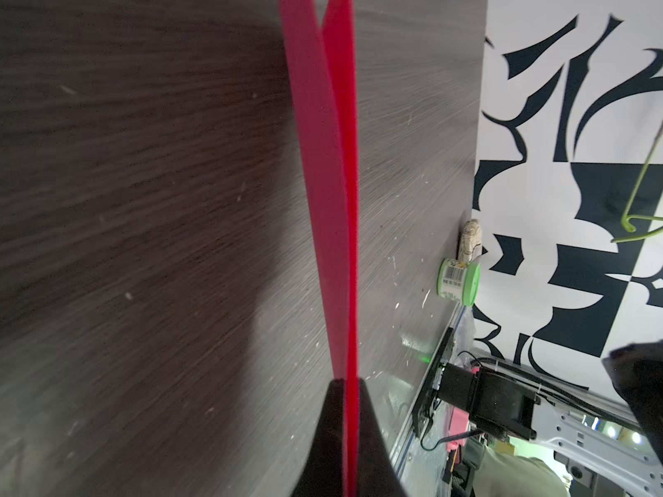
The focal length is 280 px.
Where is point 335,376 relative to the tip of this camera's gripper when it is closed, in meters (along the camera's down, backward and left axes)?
(-0.001, -0.014, 0.002)

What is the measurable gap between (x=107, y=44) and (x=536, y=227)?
0.776 m

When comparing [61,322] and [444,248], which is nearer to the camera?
[61,322]

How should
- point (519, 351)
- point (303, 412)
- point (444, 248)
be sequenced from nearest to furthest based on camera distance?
1. point (303, 412)
2. point (444, 248)
3. point (519, 351)

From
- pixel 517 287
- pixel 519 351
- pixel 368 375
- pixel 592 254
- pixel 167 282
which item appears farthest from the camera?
pixel 519 351

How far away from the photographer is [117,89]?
8.9 centimetres

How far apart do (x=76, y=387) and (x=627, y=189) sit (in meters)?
0.792

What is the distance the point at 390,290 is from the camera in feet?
0.998

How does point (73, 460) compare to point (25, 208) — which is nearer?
point (25, 208)

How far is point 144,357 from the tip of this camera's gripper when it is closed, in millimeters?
78

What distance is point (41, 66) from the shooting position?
2.99 inches

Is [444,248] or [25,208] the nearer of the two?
[25,208]

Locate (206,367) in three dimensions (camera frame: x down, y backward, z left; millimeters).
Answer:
(53, -135, 58)

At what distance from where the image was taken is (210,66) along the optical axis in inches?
4.36

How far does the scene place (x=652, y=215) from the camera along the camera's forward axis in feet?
1.671

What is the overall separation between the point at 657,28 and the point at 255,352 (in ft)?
2.354

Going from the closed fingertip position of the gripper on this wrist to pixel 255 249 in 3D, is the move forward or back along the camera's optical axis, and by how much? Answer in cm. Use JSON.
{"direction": "forward", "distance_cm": 4.9}

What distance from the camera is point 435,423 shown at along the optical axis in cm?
55.5

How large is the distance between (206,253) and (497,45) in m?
0.673

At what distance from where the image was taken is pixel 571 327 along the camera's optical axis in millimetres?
694

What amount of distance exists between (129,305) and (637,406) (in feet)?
1.019

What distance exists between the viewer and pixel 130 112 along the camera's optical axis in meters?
0.093

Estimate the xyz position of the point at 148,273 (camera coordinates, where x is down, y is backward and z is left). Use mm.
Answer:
(8, -107, 68)

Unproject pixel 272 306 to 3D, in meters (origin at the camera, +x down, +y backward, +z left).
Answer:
(0.031, -0.163, 0.033)

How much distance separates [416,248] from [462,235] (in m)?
0.253

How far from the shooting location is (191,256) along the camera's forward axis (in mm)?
119

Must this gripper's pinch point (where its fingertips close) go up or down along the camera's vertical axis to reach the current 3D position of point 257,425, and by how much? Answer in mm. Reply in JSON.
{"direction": "down", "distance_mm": 50}
